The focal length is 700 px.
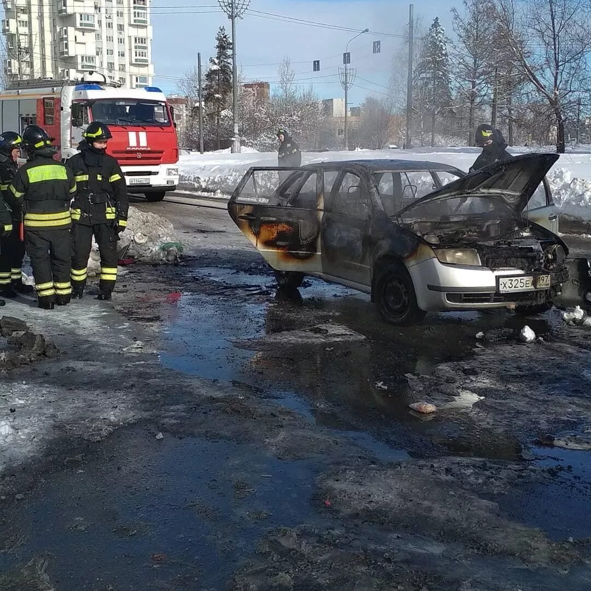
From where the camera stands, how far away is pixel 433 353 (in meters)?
5.99

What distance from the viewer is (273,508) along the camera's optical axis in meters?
3.35

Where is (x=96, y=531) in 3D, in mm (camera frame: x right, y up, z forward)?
(-901, -1065, 3158)

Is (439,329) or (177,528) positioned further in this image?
(439,329)

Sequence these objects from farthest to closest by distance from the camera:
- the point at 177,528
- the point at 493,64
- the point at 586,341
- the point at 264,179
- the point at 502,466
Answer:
the point at 493,64, the point at 264,179, the point at 586,341, the point at 502,466, the point at 177,528

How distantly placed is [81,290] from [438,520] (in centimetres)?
595

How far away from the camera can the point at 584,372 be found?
538 centimetres

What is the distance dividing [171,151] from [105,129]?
11158mm

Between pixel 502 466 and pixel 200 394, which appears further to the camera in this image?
pixel 200 394

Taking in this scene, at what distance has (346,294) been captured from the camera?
8.48 meters

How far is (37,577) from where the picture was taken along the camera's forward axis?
279 centimetres

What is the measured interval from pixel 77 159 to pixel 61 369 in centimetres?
299

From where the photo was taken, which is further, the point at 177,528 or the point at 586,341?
the point at 586,341

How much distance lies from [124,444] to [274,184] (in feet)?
16.0

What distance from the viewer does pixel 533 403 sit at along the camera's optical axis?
4770 millimetres

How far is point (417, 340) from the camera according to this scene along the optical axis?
6.38 m

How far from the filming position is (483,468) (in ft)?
12.4

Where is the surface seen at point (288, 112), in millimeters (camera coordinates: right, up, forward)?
(-715, 19136, 73062)

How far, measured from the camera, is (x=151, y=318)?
288 inches

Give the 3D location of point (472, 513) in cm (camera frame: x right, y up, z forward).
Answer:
(83, -102, 328)

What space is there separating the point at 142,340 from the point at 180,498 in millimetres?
3133

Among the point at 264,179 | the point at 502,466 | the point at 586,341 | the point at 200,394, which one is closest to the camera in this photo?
the point at 502,466

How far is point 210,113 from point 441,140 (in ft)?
77.6
